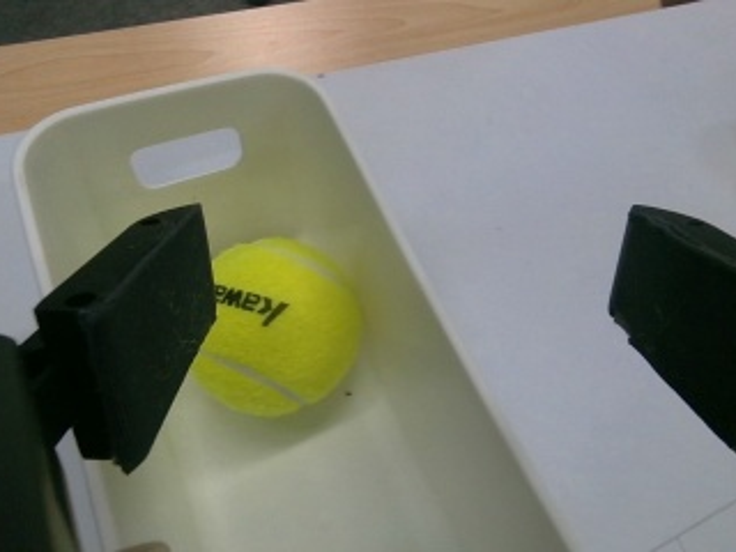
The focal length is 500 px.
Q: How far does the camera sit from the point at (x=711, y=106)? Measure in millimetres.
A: 340 mm
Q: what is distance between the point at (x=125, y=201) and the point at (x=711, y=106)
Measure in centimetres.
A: 37.5 cm
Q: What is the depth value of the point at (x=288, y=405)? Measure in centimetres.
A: 18.9 cm
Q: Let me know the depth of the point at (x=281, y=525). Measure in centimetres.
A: 19.5 cm
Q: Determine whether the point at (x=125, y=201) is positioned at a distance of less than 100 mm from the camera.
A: no
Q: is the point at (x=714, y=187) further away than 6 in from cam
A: yes
